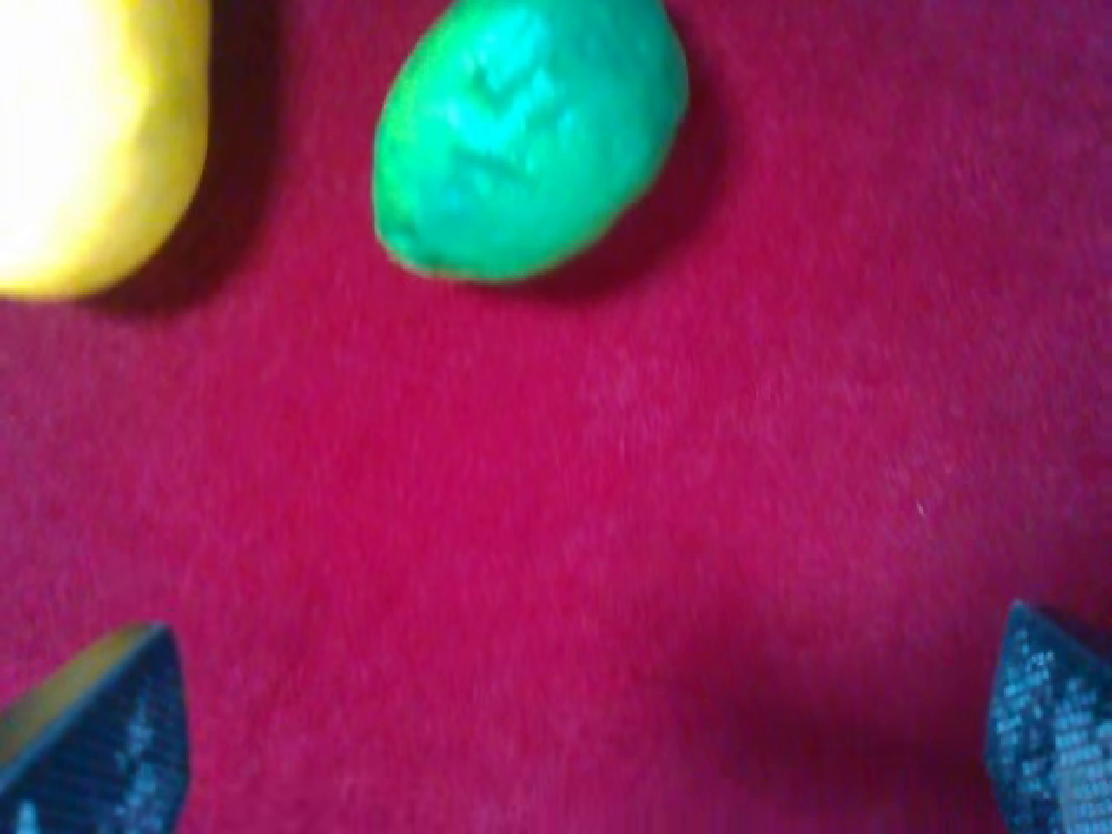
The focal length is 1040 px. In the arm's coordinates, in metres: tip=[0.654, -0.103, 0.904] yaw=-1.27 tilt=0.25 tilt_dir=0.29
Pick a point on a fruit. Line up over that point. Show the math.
Fruit: at (101, 77)
Where the gripper would land: (565, 444)
Error right in the picture ≈ -0.102 m
Error up in the picture ≈ 0.090 m
Picture right, in the arm's axes = (cos(yaw), sin(yaw)) = (cos(-1.27), sin(-1.27)) = (0.296, -0.955)
Picture up, in the arm's axes = (-sin(yaw), cos(yaw)) = (0.955, 0.296)
Move = error right × picture right + error up × picture up = -0.102 × (0.296, -0.955) + 0.090 × (0.955, 0.296) = (0.056, 0.124) m
Goal = tip + move = (0.654, -0.103) + (0.056, 0.124) = (0.710, 0.021) m
Distance to move = √(0.056² + 0.124²) = 0.136 m
Lined up before the move (within 0.02 m)? 0.136 ≥ 0.02, so no
